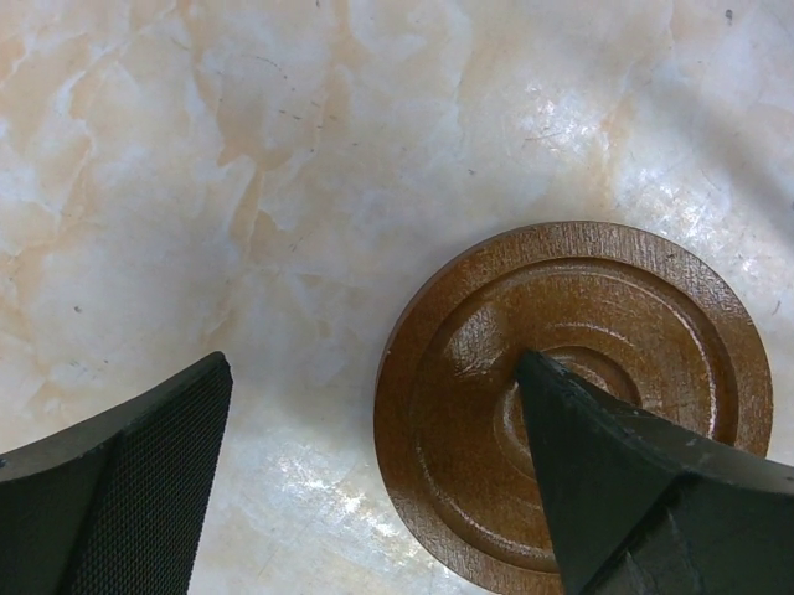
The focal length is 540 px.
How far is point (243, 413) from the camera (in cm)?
16.0
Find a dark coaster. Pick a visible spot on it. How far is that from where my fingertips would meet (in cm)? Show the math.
Where the fingertips would meet: at (373, 367), depth ≈ 14.9 cm
Dark coaster: at (534, 311), depth ≈ 14.7 cm
Ahead = object depth - fingertip depth = 14.7 - 14.9 = -0.2 cm
Right of the fingertips ≈ 4.4 cm
Down from the fingertips ≈ -1.5 cm
Distance = √(ahead² + right² + down²) = √((-0.2)² + 4.4² + (-1.5)²) = 4.7 cm
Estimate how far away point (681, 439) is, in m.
0.09
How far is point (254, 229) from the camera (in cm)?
15.1
